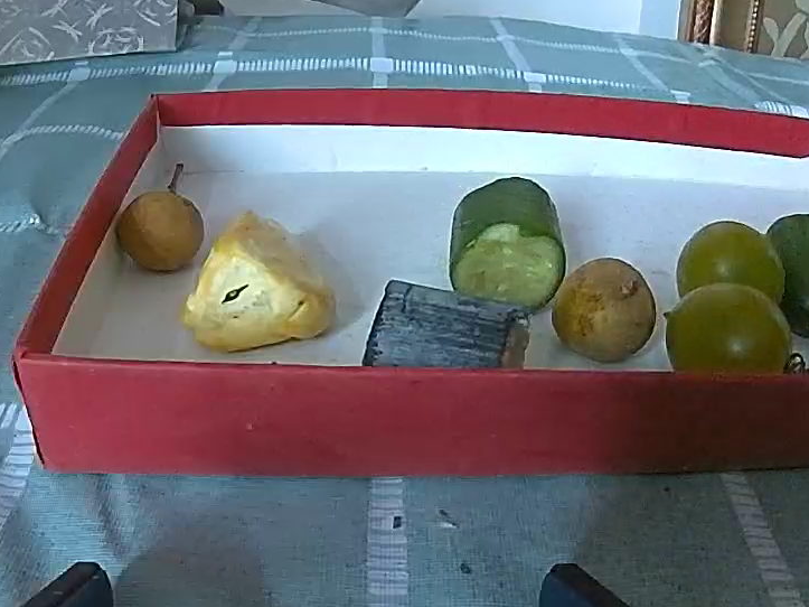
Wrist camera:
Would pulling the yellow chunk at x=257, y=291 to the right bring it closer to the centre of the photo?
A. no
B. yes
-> B.
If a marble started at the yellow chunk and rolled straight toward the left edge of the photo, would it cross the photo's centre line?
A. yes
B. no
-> B.
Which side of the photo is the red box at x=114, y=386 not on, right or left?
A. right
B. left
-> A.
